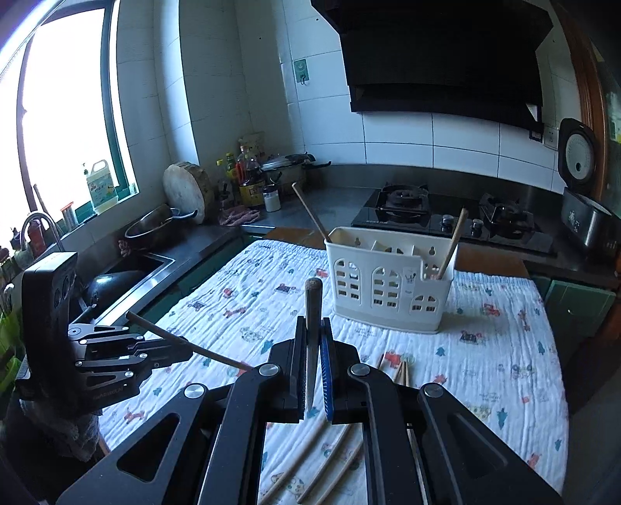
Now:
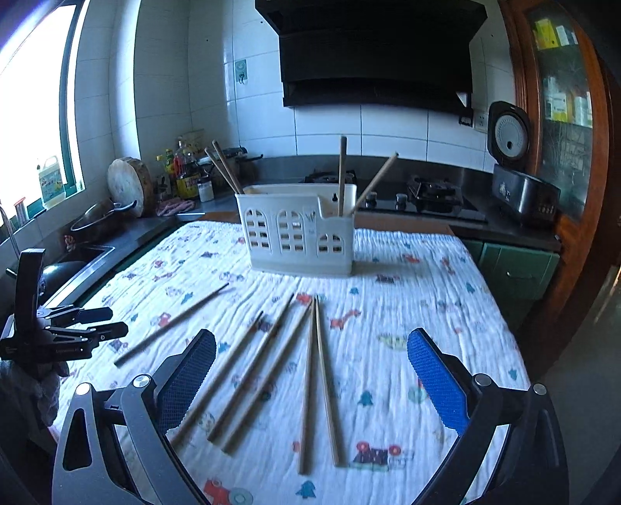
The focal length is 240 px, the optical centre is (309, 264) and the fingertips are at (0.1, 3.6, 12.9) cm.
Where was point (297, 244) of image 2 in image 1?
[391, 300]
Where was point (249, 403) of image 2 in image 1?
[340, 472]
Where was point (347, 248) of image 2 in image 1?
[440, 308]
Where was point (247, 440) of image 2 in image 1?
[334, 503]
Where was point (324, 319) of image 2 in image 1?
[413, 384]
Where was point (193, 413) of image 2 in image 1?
[282, 479]
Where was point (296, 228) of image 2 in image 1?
[392, 287]
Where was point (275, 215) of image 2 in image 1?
[371, 271]
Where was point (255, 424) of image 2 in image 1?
[344, 490]
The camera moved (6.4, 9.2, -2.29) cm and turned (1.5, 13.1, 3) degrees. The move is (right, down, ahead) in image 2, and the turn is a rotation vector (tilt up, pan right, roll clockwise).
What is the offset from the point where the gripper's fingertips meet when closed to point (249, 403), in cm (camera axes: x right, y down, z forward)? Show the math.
Same point in image 1: (340, 472)
Lens distortion: too large to triangulate
Depth by eye ≈ 20.9 cm
Right of the camera ≈ -6.1 cm
Down from the camera ≈ 14.1 cm
Offset = (right, down, depth) - fingertips = (-6.1, 14.1, 20.9) - (0.1, 3.6, 12.9) = (-6.2, 10.5, 8.0) cm
Between the fingers? no
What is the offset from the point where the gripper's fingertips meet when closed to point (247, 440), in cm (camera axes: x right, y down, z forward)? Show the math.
Same point in image 1: (334, 503)
Lens distortion: too large to triangulate
Depth by eye ≈ 17.6 cm
Right of the camera ≈ -5.9 cm
Down from the camera ≈ 16.7 cm
Offset = (right, down, depth) - fingertips = (-5.9, 16.7, 17.6) - (0.1, 3.6, 12.9) = (-6.0, 13.1, 4.7) cm
Between the fingers? no
